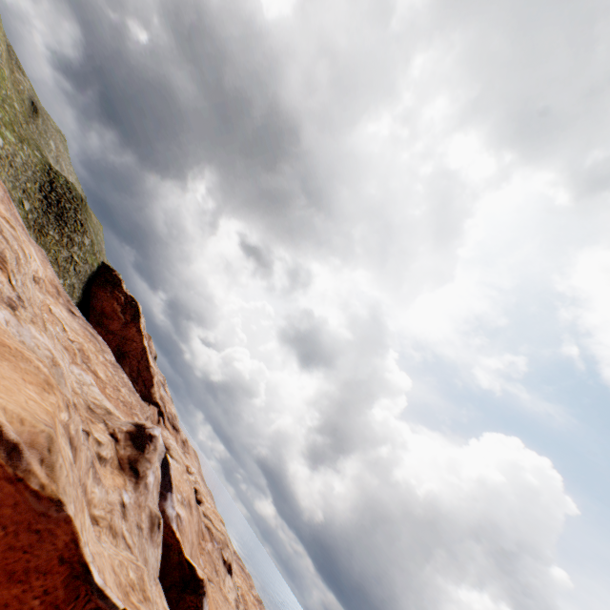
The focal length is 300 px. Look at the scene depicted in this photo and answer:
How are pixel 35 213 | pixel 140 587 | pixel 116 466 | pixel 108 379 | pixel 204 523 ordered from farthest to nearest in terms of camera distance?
pixel 35 213, pixel 204 523, pixel 108 379, pixel 116 466, pixel 140 587

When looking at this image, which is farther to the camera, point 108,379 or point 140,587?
point 108,379

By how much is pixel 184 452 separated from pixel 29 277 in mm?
46425

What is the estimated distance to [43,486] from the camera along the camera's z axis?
25.2 ft

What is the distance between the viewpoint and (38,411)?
9.36 metres

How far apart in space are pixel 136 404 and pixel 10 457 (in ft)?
91.4

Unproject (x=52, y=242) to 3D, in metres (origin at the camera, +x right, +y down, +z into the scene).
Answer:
(-33.06, -8.19, 40.00)

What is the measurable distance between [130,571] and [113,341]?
39.4 m

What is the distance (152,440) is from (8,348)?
1563 cm

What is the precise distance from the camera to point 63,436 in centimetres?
1079

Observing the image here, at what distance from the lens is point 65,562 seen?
26.2ft

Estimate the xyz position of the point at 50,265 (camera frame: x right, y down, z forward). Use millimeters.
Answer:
(-29409, -4580, 35312)

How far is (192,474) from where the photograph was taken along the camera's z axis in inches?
1748

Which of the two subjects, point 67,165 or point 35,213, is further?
point 67,165

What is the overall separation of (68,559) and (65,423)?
5216mm

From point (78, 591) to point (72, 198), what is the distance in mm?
55641

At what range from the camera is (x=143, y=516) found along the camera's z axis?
2009cm

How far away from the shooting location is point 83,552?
8.30 metres

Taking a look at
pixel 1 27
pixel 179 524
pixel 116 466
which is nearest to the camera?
pixel 116 466

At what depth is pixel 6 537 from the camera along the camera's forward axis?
7.09 metres

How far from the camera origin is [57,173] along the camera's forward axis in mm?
48156

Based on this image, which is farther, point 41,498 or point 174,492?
point 174,492

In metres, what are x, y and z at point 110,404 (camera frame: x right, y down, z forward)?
(-16.90, 8.63, 26.44)
